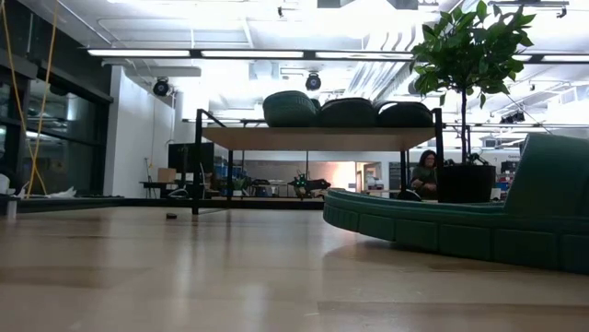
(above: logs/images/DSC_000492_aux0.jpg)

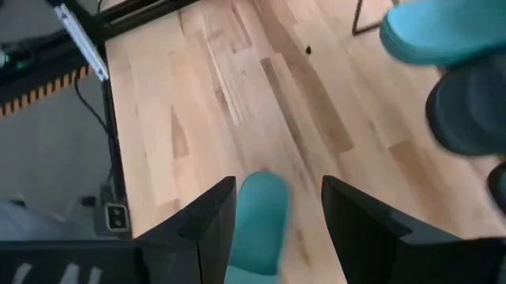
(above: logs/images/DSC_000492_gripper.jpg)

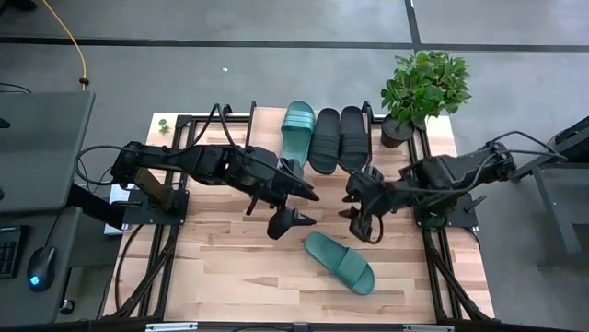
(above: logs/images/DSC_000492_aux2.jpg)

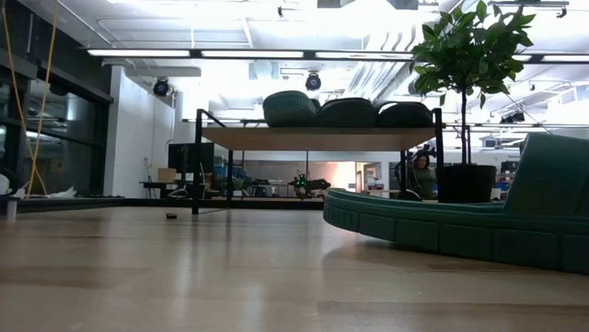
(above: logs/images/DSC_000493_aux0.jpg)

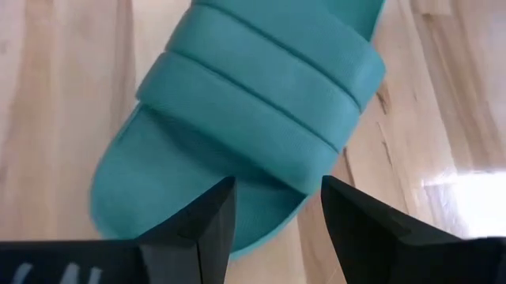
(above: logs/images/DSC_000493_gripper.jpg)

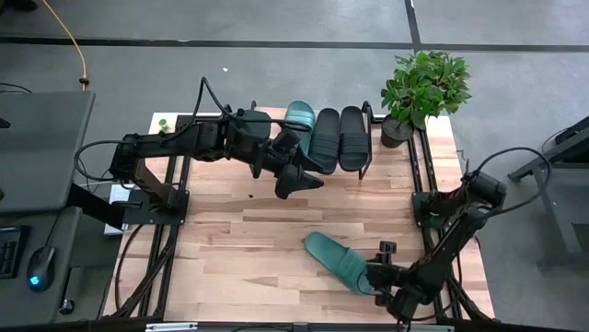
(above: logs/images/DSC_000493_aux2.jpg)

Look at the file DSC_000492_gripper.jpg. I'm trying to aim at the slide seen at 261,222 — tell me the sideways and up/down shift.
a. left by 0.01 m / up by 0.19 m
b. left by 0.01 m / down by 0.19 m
b
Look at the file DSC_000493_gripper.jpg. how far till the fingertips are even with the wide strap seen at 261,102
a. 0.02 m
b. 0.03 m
a
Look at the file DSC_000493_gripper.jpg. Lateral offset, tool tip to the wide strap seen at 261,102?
left by 0.01 m
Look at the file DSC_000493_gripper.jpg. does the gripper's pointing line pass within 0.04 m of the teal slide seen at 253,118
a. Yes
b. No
a
